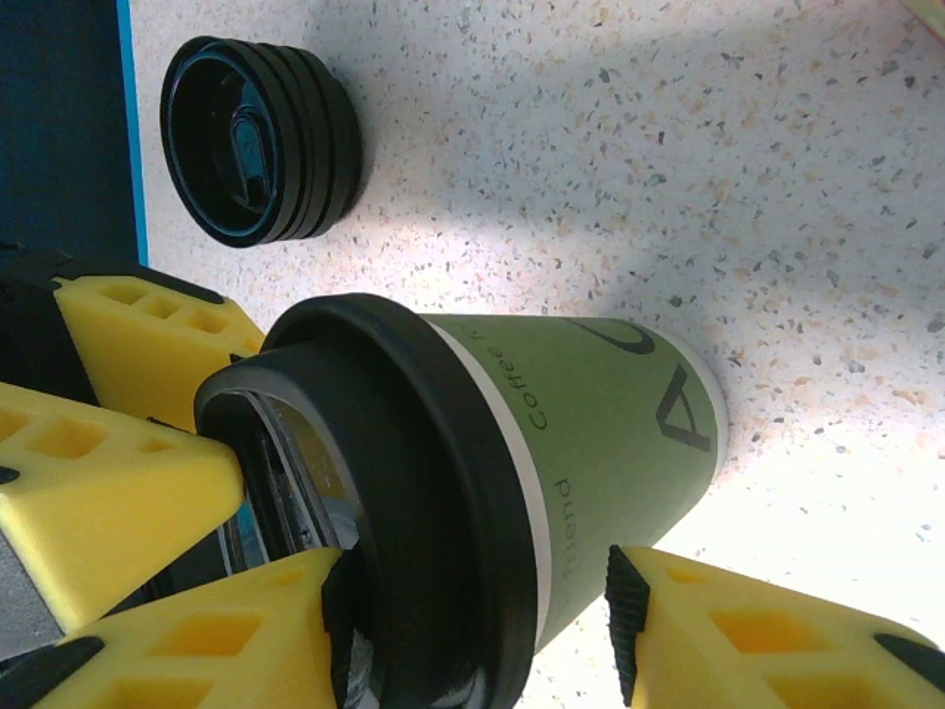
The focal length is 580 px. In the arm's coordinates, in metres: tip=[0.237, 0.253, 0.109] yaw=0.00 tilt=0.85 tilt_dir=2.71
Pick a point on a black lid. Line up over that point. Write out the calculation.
Black lid: pixel (405, 424)
Where the gripper would land: (483, 575)
Gap right in the image ≈ -0.007 m
Gap up in the image ≈ 0.026 m
Image right, in the arm's axes = (cos(yaw), sin(yaw)) = (cos(0.00), sin(0.00)) = (1.000, 0.000)
Image up, in the arm's axes = (-sin(yaw), cos(yaw)) = (0.000, 1.000)
Move = gap right × image right + gap up × image up = -0.007 × (1.000, 0.000) + 0.026 × (0.000, 1.000) = (-0.007, 0.026) m
Goal = tip + move = (0.237, 0.253) + (-0.007, 0.026) = (0.230, 0.279) m
Length of the move = √((-0.007)² + 0.026²) = 0.027 m
Lined up already (within 0.02 m)? 0.027 ≥ 0.02, so no
